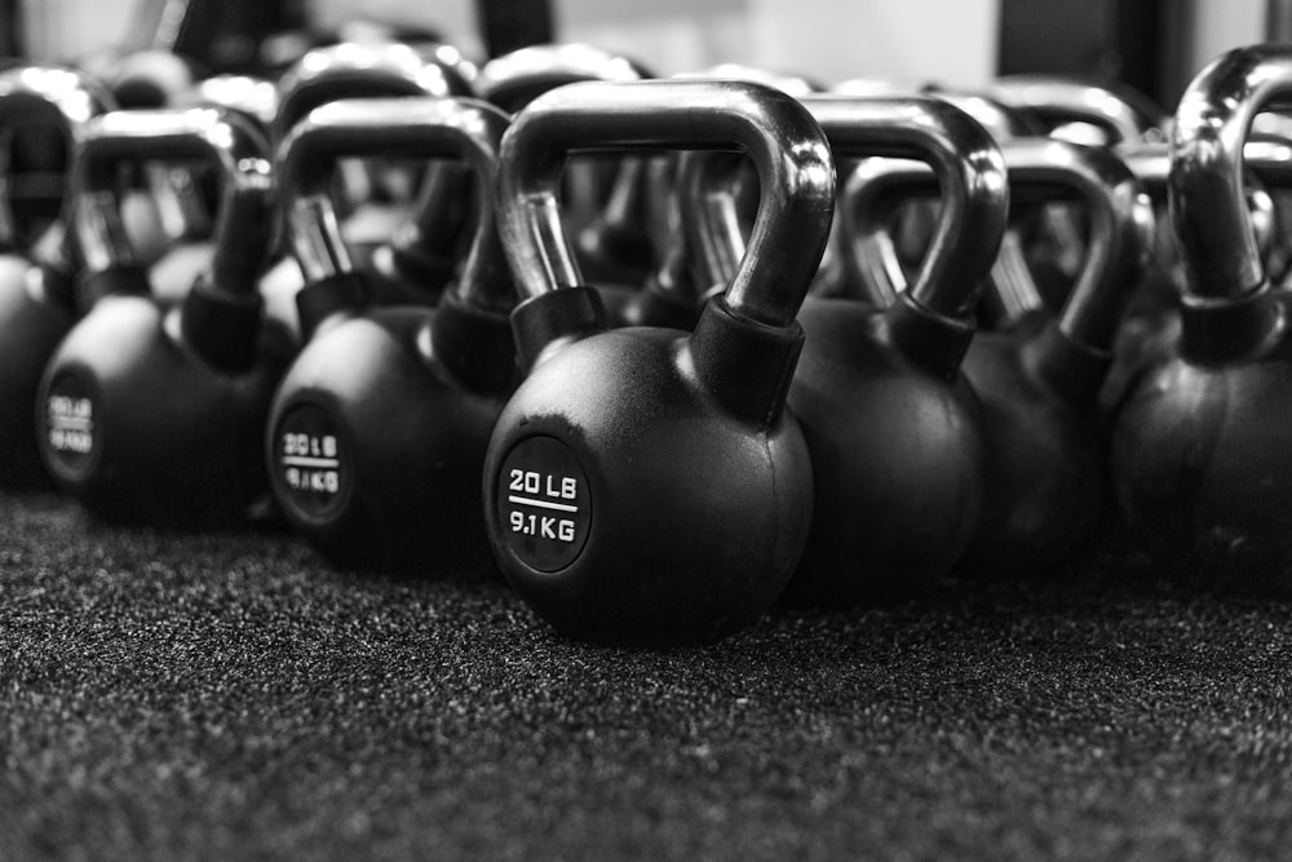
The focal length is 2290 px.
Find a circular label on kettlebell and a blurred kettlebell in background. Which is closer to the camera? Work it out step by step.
Circular label on kettlebell: pixel (544, 503), depth ≈ 108.4 cm
Blurred kettlebell in background: pixel (390, 362), depth ≈ 122.6 cm
Compare the depths: 108.4 < 122.6
Closer to the camera: circular label on kettlebell
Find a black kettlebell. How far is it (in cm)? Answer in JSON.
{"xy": [647, 406], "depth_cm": 106.2}
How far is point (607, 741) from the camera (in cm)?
97.3
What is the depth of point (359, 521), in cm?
122.3
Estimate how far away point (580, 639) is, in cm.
111.2
